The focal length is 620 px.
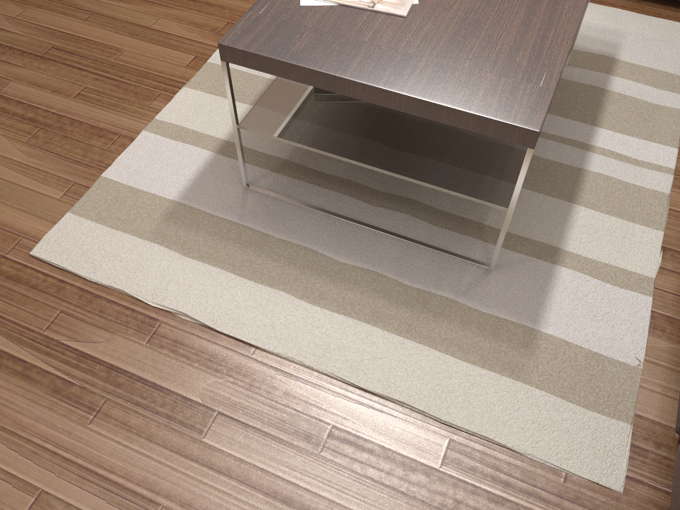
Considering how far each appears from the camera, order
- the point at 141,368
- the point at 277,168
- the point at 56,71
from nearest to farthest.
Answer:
the point at 141,368 → the point at 277,168 → the point at 56,71

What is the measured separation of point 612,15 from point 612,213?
1172mm

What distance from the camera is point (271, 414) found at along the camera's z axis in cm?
161

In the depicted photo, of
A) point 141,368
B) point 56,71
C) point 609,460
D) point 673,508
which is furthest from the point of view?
point 56,71

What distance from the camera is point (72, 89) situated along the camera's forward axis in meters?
2.41

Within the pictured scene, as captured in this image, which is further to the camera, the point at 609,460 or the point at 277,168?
the point at 277,168

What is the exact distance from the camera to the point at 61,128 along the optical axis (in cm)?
227

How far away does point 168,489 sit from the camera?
1.50 meters

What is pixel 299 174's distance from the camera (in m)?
2.13

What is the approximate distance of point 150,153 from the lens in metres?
2.18

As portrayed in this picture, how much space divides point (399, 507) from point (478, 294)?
654 millimetres

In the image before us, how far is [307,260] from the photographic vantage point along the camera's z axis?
1906mm

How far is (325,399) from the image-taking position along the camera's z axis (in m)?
1.64

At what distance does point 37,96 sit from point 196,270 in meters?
1.09

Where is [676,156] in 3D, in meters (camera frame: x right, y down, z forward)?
(1.18, -0.34, 2.18)

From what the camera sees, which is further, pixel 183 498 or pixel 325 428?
pixel 325 428

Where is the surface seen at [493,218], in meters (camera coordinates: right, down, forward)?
(0.49, -0.12, 2.01)

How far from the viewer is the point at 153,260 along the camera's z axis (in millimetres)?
1901

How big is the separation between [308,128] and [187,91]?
744 mm

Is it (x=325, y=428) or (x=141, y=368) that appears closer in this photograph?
(x=325, y=428)

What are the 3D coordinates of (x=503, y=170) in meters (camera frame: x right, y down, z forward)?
(0.46, -0.24, 1.77)

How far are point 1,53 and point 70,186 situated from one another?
87cm

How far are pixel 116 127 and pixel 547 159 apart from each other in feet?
5.06
